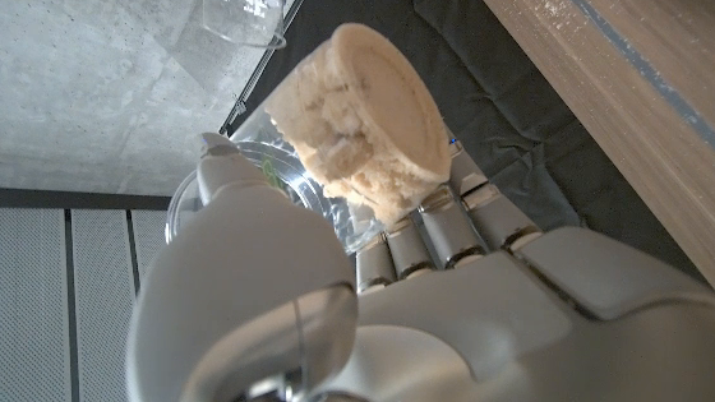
Along the viewing direction, how far away is the surface at x=604, y=31? [centimetres] Roughly is fine.

20 cm

Along the viewing direction, how far away is the surface at x=378, y=319? [centimetres] Roughly is fine.

7 cm

Along the viewing direction, how far away is the surface at x=347, y=112? [centimetres] Roughly is fine.

9 cm

Along the viewing direction, how far away is the surface at x=659, y=101? [centimetres] Roughly is fine.

19 cm

Along the viewing direction, how far away is the surface at x=155, y=202? [centimetres] Roughly is fine.

151 cm

Along the viewing direction, how far away is the surface at x=676, y=243? [centimetres] Roughly is fine.

34 cm

Depth to the surface at x=401, y=259, please. [centimetres] Roughly is fine.

10 cm

